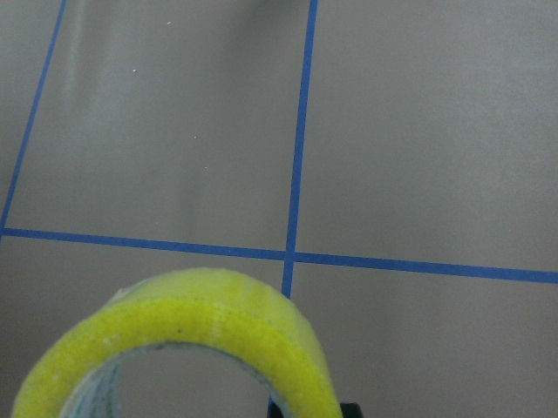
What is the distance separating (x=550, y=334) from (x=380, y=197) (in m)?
0.186

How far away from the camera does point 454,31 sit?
0.431 metres

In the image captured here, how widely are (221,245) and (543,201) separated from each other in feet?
1.037

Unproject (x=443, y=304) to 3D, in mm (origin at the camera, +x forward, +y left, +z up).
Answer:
(365, -149, -88)

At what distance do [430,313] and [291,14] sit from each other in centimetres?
37.9

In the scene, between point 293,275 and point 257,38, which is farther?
point 257,38

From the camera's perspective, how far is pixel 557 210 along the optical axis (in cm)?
36.0

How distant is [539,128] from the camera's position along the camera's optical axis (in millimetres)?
382

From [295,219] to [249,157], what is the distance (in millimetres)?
93

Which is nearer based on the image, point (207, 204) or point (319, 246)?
point (319, 246)

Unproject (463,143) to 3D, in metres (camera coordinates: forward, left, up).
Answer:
(0.398, -0.182, 0.064)

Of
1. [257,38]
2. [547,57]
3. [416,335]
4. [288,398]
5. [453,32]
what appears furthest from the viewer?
[257,38]

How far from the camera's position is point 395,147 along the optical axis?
41.6 centimetres

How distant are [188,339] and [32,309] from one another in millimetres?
474

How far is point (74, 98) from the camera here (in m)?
0.558

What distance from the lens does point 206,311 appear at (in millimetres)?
111

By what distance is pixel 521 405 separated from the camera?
1.081 feet

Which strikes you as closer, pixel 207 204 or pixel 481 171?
pixel 481 171

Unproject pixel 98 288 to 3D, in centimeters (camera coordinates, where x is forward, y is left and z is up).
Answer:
(46.9, 21.0, -9.5)

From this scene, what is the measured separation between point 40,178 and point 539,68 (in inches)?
23.70

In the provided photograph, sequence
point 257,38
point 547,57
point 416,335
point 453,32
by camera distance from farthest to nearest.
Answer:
point 257,38
point 453,32
point 547,57
point 416,335

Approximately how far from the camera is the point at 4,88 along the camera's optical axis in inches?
23.77

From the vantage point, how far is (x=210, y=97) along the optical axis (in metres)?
0.495
